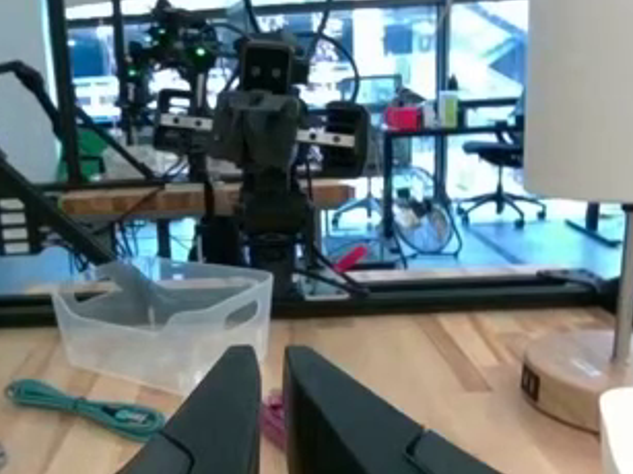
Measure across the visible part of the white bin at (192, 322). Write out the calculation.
True size ≈ 20.3 cm
Opposite edges: (56, 313), (267, 337)
Size in pixels = sqrt((267 - 56)^2 + (337 - 313)^2) = 212 px
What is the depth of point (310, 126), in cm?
58.5
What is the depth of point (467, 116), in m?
4.302
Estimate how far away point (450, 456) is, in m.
0.072
